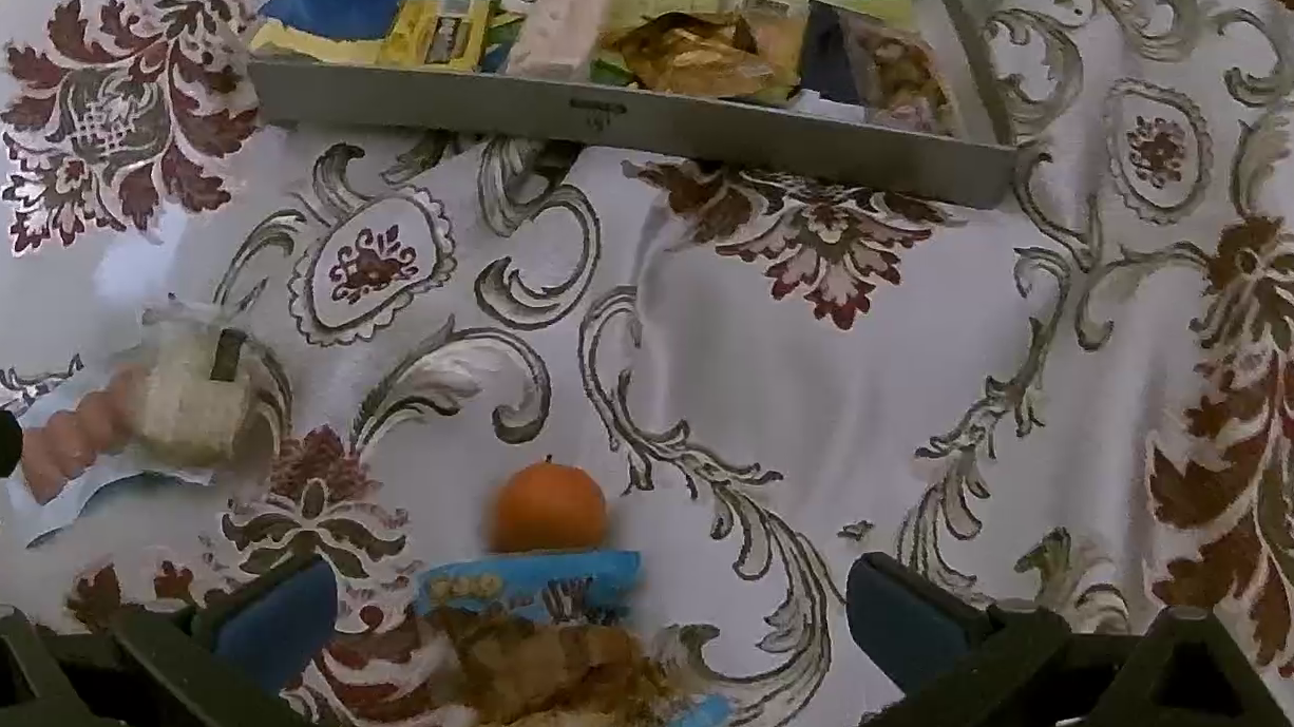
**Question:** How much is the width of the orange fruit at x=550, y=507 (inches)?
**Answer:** I'd estimate 1.5in.

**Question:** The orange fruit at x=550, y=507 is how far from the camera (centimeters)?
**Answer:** About 25.0cm.

